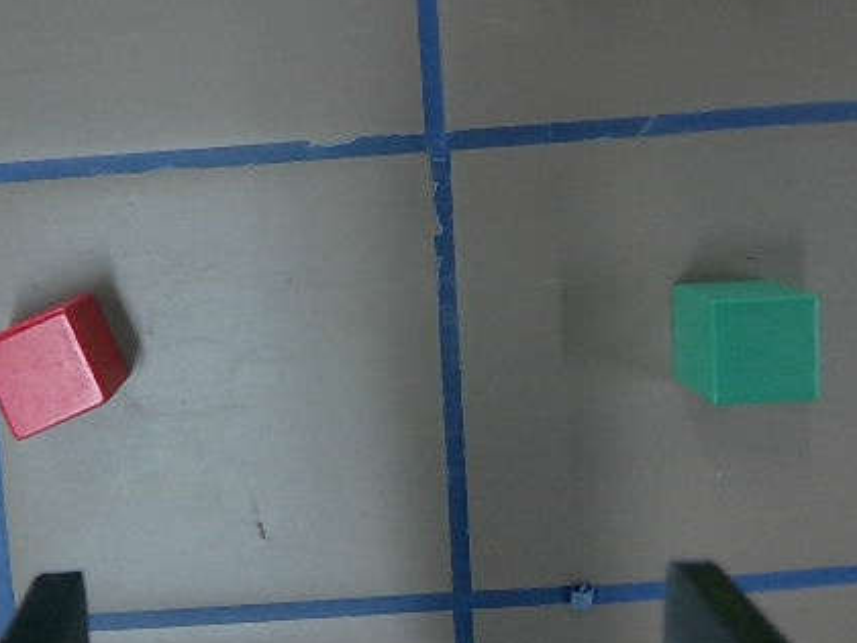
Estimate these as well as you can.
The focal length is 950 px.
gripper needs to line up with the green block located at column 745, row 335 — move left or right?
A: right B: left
A
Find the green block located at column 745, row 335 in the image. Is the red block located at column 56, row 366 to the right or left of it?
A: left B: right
A
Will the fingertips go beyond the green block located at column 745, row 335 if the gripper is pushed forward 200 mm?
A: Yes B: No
B
